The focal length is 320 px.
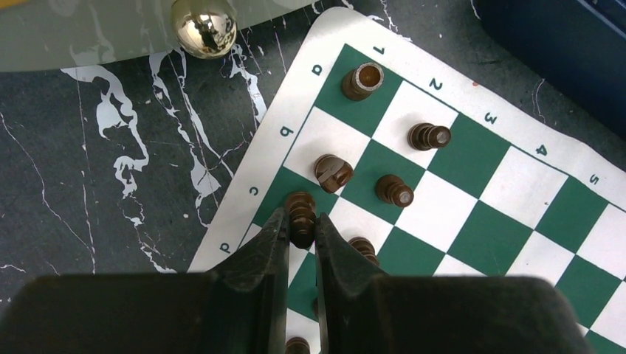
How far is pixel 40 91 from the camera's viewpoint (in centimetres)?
16.8

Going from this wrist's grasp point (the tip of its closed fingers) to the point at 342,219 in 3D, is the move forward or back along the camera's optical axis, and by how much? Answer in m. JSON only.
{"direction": "forward", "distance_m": 0.034}

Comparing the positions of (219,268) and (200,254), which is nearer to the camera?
(219,268)

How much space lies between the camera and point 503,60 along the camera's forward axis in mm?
176

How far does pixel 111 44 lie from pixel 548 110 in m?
0.228

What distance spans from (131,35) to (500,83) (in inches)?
7.47

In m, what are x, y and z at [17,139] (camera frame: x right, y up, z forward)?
(-0.158, 0.022, 0.171)

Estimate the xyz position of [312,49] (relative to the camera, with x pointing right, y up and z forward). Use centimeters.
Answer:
(0.3, 7.0, 17.0)

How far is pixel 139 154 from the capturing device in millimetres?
175

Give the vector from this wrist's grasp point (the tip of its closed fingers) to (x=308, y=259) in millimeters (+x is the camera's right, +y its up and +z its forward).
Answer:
(3, -29, 37)

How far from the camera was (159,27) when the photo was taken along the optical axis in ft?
0.449

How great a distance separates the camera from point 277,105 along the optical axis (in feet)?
0.570

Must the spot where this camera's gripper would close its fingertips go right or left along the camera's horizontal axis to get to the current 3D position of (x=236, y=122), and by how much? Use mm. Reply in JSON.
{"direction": "left", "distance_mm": 36}

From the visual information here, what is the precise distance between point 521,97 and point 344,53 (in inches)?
4.11

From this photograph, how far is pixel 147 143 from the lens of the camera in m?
0.174

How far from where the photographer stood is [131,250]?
0.598ft

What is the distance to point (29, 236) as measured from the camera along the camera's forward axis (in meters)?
0.179

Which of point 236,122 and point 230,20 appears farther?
point 236,122

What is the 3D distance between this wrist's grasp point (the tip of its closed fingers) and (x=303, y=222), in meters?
0.010

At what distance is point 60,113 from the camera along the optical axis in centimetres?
17.0

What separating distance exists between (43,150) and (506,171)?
261 mm

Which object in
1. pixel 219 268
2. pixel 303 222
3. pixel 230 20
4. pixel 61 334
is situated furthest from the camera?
pixel 303 222

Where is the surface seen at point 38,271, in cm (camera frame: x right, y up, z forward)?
(-15.6, -5.3, 18.2)

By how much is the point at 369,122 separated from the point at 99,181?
6.06 inches

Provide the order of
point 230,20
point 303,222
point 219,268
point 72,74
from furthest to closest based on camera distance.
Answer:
point 72,74 > point 303,222 > point 230,20 > point 219,268

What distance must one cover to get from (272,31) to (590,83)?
16.6 centimetres

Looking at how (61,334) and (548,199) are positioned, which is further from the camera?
(548,199)
